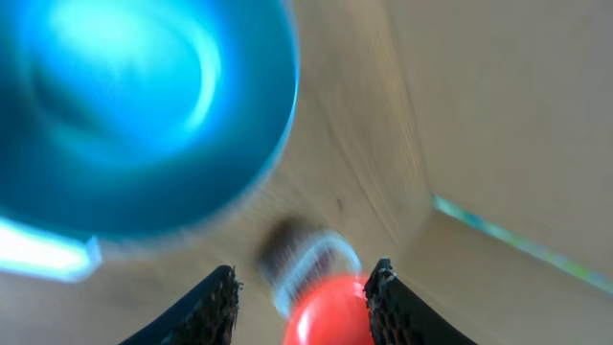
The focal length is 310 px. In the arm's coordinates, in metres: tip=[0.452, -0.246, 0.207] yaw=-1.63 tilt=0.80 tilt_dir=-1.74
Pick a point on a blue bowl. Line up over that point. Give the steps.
Blue bowl: at (149, 87)
Going straight down, the gripper lands at: (113, 128)
Gap right in the picture ≈ 0.027 m
Gap up in the picture ≈ 0.022 m
Picture right, in the arm's axes = (cos(yaw), sin(yaw)) = (cos(-1.63), sin(-1.63)) = (-0.059, -0.998)
Picture up, in the arm's axes = (-sin(yaw), cos(yaw)) = (0.998, -0.059)
Move = gap right × picture right + gap up × picture up = 0.027 × (-0.059, -0.998) + 0.022 × (0.998, -0.059) = (0.020, -0.028) m
Goal = tip + move = (0.452, -0.246) + (0.020, -0.028) = (0.472, -0.274) m
Distance to move = √(0.020² + (-0.028)²) = 0.034 m
Lined up to begin with (within 0.02 m)? 0.034 ≥ 0.02, so no
